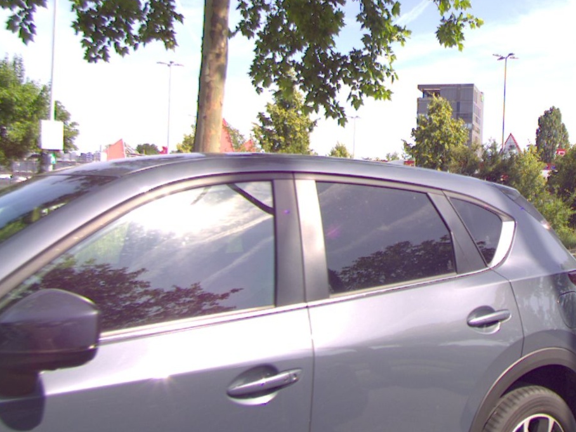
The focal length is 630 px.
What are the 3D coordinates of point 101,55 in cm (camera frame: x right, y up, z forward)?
(-254, 217, 941)

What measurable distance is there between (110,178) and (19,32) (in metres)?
6.66

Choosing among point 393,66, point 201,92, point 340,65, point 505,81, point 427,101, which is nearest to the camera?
point 201,92

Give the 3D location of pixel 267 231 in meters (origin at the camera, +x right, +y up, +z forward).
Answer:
(-0.07, -0.06, 2.47)

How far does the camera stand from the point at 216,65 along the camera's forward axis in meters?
6.10

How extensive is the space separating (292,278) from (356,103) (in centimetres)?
549

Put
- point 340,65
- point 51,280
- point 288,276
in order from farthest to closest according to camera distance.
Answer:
point 340,65, point 288,276, point 51,280

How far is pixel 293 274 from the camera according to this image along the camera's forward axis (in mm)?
3777

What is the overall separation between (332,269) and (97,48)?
6.94 m

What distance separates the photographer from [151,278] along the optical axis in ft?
9.96

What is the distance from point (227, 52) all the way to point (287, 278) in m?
3.10

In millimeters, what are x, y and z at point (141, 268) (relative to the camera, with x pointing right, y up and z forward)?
(-702, -248, 3307)

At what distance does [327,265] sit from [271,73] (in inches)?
254

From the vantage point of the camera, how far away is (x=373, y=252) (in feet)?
10.9

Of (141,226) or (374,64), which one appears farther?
(374,64)

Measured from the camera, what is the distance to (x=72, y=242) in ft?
6.13

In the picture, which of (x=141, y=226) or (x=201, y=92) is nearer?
(x=141, y=226)

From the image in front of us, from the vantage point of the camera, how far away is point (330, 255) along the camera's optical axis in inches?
146

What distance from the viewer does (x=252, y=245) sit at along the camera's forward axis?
2.41 meters

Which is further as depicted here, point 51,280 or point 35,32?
point 35,32

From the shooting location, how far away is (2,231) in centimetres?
295

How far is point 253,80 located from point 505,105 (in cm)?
4113

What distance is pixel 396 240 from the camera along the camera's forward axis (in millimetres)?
3129
